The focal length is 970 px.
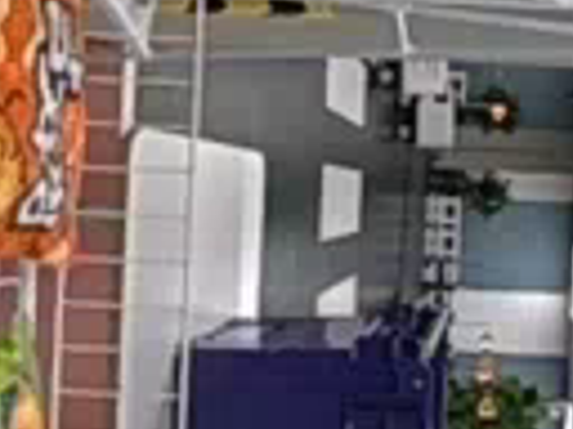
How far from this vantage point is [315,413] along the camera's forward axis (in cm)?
120.8

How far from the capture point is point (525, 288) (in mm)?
8780

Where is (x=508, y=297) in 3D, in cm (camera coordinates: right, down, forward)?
(205.4, 76.9, 879.2)

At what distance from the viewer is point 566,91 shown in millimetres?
8688

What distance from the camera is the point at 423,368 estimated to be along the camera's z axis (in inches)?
45.81

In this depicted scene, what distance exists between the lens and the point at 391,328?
1.26 metres

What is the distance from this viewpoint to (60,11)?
0.50 meters

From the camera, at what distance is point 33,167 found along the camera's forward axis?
0.48m

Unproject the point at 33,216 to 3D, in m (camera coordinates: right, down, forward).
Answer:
(-0.118, 0.001, 0.495)

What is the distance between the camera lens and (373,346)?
1.19 meters

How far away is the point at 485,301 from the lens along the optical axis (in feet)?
28.98
